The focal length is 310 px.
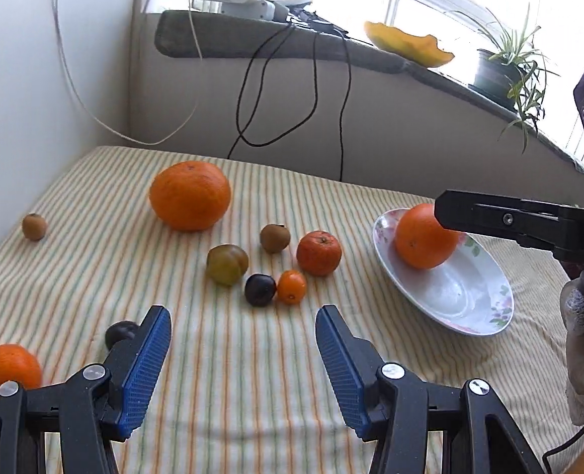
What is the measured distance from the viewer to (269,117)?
0.493 meters

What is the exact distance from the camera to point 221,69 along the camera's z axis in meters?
0.443

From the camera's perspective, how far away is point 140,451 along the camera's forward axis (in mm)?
123

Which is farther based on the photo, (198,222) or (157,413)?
(198,222)

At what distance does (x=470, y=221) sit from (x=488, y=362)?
191 mm

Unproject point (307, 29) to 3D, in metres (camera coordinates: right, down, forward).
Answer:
(0.039, -0.341, 0.426)

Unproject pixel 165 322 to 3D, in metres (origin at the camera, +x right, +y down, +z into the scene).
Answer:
(-0.048, 0.034, 0.108)

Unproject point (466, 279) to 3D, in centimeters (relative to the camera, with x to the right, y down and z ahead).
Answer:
(20.3, 4.8, 31.2)

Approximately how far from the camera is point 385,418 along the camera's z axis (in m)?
0.065

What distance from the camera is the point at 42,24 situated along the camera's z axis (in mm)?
170

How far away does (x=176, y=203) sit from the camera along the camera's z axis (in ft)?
0.808

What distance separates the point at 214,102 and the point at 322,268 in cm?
36.4

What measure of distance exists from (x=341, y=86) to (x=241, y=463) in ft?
1.710

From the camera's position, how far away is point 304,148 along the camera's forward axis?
1.769ft

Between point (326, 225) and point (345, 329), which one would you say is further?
point (326, 225)

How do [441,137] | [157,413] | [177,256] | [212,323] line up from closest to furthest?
[157,413] < [212,323] < [177,256] < [441,137]

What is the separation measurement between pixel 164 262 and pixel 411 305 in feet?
0.745

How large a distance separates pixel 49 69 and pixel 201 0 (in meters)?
0.342

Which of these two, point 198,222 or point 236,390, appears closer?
point 236,390

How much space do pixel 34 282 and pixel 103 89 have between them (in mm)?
319

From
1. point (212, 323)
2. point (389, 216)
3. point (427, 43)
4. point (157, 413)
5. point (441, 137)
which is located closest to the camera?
point (157, 413)

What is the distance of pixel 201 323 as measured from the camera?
0.663 feet

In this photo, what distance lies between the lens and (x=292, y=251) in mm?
291
